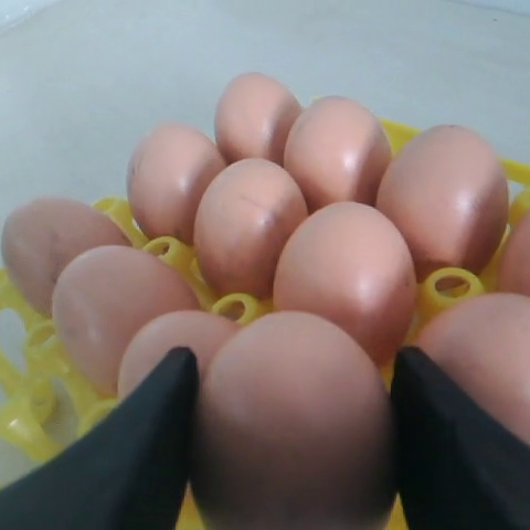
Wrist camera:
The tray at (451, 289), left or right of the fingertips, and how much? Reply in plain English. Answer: Should be 4.8 cm to the right.
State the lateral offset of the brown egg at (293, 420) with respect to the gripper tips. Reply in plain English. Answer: It's 0.1 cm to the left.
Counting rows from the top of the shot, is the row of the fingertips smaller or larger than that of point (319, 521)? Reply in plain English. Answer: The row number is smaller for the fingertips.
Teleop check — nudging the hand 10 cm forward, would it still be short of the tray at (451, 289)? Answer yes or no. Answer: No
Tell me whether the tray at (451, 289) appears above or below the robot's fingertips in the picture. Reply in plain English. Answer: The tray at (451, 289) appears above the robot's fingertips in the picture.
